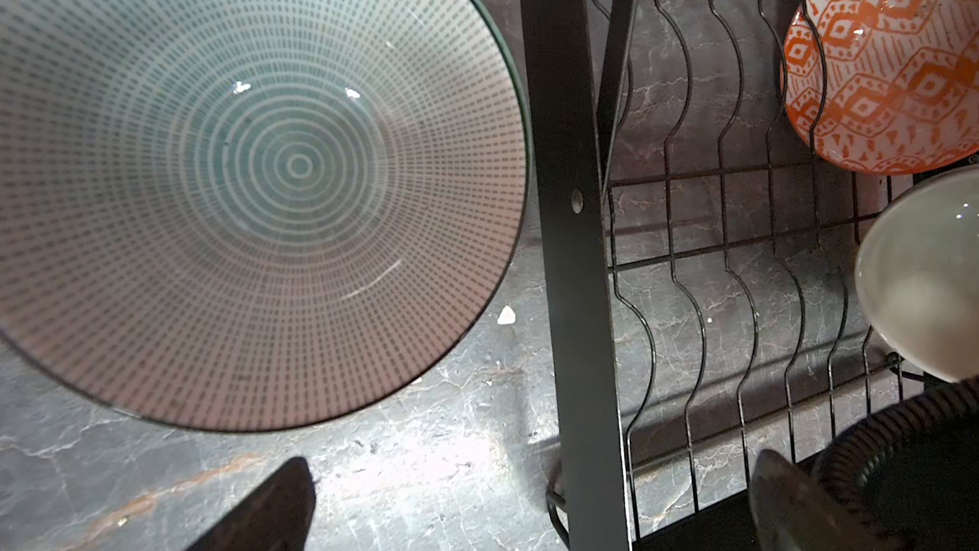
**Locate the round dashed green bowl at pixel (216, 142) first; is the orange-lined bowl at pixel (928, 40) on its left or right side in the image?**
right

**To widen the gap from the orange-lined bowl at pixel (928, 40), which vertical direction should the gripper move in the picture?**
down

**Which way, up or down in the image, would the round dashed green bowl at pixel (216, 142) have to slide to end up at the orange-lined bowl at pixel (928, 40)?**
up

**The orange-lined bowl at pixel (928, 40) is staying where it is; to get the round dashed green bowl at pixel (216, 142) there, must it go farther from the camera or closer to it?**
farther

